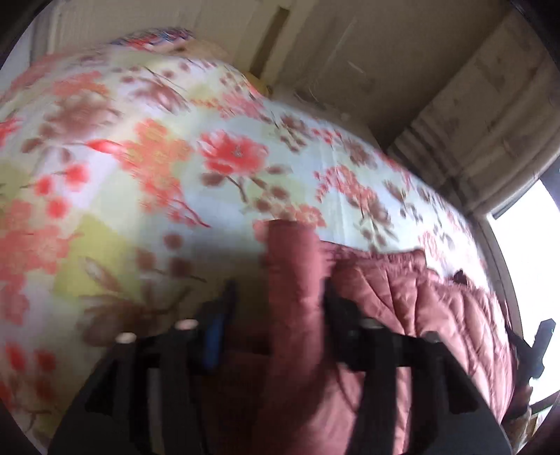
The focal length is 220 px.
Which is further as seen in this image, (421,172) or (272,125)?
(421,172)

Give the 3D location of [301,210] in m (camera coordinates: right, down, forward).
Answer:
(0.021, -0.018, 0.193)

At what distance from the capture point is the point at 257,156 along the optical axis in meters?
0.21

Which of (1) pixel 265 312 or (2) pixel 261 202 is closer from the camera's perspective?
(1) pixel 265 312

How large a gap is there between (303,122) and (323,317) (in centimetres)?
28.7

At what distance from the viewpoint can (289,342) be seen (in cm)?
8.4

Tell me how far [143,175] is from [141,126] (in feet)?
0.16

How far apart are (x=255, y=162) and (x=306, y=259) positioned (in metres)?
0.14

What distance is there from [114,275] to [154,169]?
0.276 ft

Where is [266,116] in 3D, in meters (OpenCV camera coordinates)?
(-0.016, -0.155, 0.266)

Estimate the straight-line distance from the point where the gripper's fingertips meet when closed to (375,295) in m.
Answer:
0.07

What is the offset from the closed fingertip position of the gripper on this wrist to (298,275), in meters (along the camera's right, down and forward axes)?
(0.009, -0.014, -0.034)

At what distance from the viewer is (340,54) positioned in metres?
0.66

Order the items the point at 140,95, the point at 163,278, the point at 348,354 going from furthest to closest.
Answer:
the point at 140,95, the point at 163,278, the point at 348,354

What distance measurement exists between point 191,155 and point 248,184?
2.26 inches

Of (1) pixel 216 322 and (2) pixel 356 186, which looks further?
(2) pixel 356 186

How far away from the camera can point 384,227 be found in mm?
235

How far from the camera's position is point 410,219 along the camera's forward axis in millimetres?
277

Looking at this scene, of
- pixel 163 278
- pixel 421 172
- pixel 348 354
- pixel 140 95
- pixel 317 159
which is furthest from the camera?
pixel 421 172

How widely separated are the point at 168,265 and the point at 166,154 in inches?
3.64

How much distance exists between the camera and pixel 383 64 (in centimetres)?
66.7

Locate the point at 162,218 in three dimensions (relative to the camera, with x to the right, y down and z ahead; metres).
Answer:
(-0.079, -0.009, 0.134)

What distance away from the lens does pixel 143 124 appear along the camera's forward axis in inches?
5.51

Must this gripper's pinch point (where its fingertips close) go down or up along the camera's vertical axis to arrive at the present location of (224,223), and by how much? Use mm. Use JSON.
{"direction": "up", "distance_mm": 40}

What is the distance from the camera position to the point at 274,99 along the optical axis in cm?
67.3

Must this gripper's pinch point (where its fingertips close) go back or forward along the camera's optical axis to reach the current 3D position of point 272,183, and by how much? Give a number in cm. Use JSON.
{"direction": "forward", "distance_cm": 6.6}

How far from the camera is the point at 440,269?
0.818 feet
